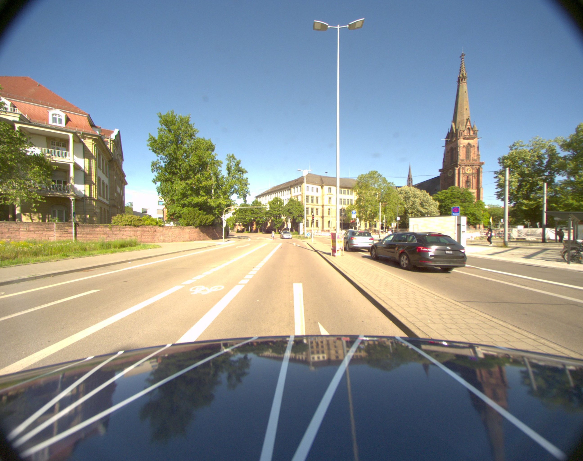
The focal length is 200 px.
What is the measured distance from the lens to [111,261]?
1154 centimetres

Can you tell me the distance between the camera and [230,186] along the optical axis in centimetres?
3485

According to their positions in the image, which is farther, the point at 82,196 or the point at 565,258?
the point at 82,196

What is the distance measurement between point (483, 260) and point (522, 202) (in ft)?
143

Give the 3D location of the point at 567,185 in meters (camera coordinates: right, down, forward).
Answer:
(45.87, -7.89, 34.17)

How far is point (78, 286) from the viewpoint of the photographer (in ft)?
22.5

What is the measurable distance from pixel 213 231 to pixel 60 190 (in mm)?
20127

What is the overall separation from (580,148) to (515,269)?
2168 inches

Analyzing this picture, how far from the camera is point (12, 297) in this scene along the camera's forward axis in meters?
5.85

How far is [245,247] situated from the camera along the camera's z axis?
20.9 m

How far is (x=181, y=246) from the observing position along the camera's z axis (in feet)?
71.7

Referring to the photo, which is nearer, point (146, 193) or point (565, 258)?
point (565, 258)

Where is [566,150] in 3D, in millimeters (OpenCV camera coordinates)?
(51735, -15496, 38719)

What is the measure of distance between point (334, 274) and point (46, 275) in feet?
37.0

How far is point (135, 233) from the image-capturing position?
23.9m

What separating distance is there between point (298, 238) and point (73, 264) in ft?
97.0

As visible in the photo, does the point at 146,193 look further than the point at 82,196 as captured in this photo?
Yes

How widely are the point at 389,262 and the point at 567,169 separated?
50.9 metres

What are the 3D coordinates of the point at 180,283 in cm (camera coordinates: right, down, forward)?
(-381, 170, 694)

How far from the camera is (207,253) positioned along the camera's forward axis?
1658cm

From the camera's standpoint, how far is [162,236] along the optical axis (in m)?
26.4

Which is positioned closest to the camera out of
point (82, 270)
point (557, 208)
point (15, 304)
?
point (15, 304)

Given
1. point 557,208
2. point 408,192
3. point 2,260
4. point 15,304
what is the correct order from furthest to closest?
point 408,192, point 557,208, point 2,260, point 15,304
